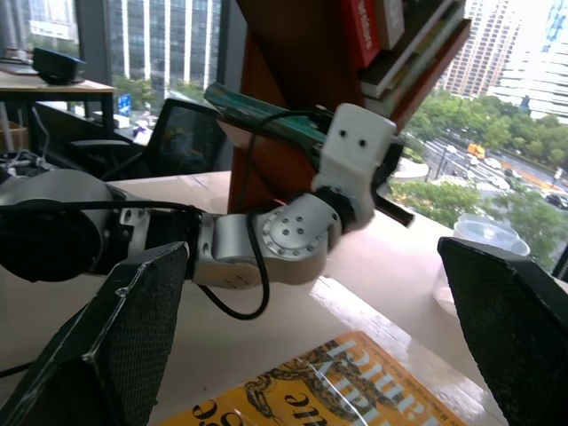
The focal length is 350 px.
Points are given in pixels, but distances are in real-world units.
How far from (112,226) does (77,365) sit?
0.740 feet

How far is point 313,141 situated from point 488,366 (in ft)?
0.910

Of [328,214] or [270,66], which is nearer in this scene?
[328,214]

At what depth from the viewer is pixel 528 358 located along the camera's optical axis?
0.066 m

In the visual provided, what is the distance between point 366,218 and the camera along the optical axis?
30.4cm

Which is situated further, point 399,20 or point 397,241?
point 397,241

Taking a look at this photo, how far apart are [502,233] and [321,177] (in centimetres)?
25.5

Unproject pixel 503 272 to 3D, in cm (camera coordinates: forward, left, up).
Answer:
(7.3, -4.7, -1.3)

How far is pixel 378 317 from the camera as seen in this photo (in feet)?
1.288

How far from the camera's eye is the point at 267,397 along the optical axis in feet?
0.921

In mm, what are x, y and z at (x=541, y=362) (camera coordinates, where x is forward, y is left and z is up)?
(63, -48, -27)

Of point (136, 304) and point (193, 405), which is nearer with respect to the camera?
point (136, 304)

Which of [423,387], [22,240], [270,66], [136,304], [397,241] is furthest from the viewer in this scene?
[397,241]

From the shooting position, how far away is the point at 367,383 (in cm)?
30.5

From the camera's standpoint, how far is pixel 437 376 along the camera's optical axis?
32.4 cm

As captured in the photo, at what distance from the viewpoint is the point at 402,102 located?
1.356ft

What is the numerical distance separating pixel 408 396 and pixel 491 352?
265 mm

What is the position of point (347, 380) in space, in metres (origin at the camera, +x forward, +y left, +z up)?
(0.307, -0.060, -0.148)

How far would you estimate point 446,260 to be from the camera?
0.319 ft

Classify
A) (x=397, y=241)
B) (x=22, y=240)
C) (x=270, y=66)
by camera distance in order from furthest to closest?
(x=397, y=241) > (x=270, y=66) > (x=22, y=240)

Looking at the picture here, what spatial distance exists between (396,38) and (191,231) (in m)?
0.299

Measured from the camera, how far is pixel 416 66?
0.405m

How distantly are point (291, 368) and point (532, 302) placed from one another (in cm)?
27.5
